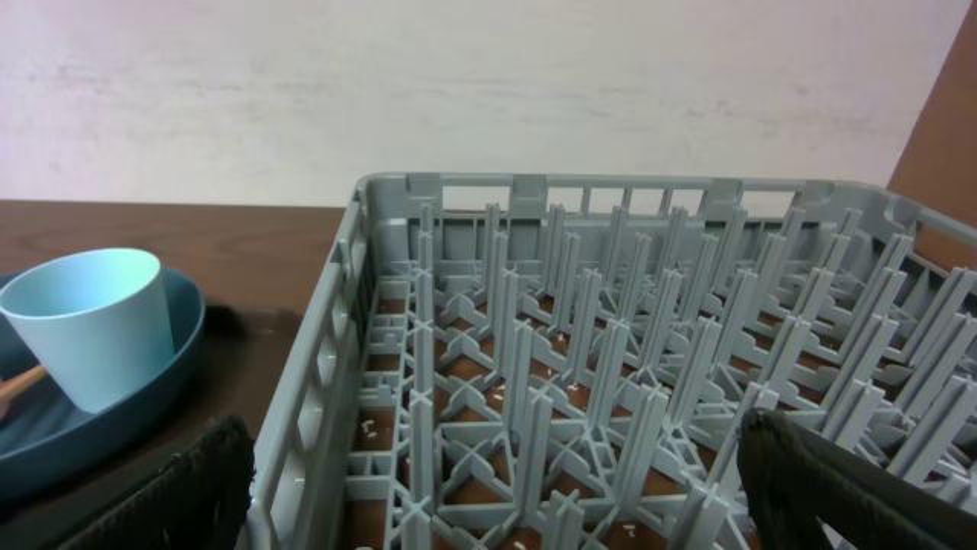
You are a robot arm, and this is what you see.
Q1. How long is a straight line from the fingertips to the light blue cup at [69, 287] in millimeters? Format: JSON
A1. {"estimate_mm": 327}

